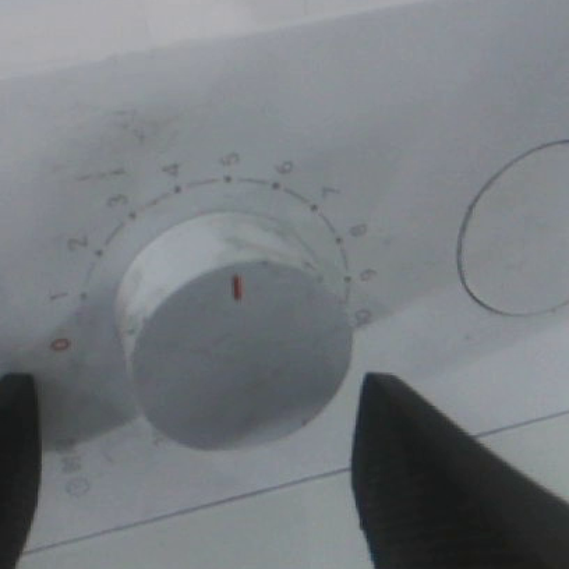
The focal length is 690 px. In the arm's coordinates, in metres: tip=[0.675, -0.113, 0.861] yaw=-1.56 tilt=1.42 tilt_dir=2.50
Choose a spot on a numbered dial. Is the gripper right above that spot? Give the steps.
Numbered dial: at (234, 342)
Where the gripper would land: (199, 424)
Error right in the image: about -0.010 m, ignoring height (the point only appears right of the landing spot because of the viewpoint)
Error up in the image: about 0.017 m
Image right, in the arm's axes = (cos(yaw), sin(yaw)) = (cos(-1.56), sin(-1.56)) = (0.011, -1.000)
Image up, in the arm's axes = (-sin(yaw), cos(yaw)) = (1.000, 0.011)
Move = error right * image right + error up * image up = -0.010 * (0.011, -1.000) + 0.017 * (1.000, 0.011) = (0.017, 0.010) m
Target = tip + move = (0.675, -0.113) + (0.017, 0.010) = (0.692, -0.103) m
Distance to move = sqrt(0.017^2 + 0.010^2) = 0.01972 m
Lined up (within 0.02 m)? 0.01972 < 0.02, so yes
